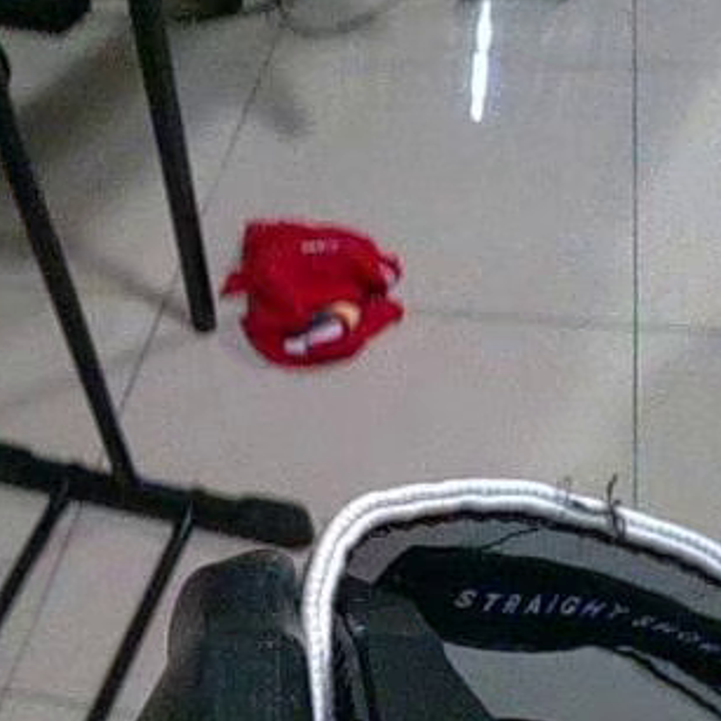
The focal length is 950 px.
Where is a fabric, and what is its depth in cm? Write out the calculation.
Position in the image: (315, 282)
Edges: (226, 293), (386, 293)
Size in the image = 386 - 226 = 160 px
True size ≈ 19.9 cm
Distance from the camera = focal length * true size / size in the image = 950 * 19.9 / 160 = 118.2 cm
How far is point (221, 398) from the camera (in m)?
1.11
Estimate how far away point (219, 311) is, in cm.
118.8
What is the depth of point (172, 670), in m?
0.07
